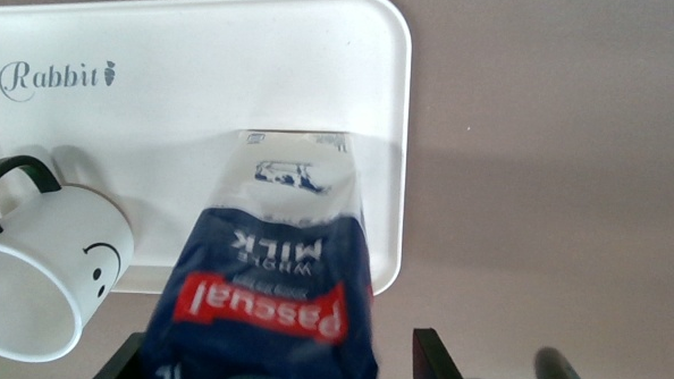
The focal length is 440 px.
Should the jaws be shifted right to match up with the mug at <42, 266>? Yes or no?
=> no
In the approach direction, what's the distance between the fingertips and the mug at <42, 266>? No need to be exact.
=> 89 mm
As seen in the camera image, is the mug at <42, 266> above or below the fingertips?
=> above
